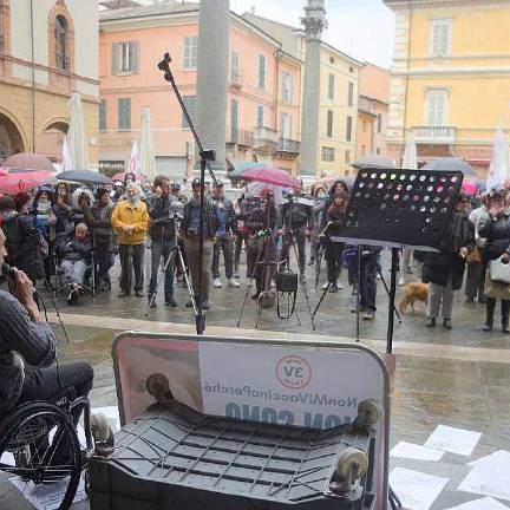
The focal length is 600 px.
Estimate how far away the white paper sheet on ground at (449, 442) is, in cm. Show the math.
Edge pixels: (429, 435), (477, 445)
True size ≈ 31.1 cm
Size in the image = √((477 − 429)² + (445 − 435)²) = 49 px
Depth = focal length × true size / size in the image = 600 × 31.1 / 49 = 380.8 cm
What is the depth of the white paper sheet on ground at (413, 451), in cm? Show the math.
Edge pixels: (391, 448), (443, 454)
True size ≈ 32.1 cm
Size in the image = √((443 − 391)² + (454 − 448)²) = 52 px
Depth = focal length × true size / size in the image = 600 × 32.1 / 52 = 370.4 cm
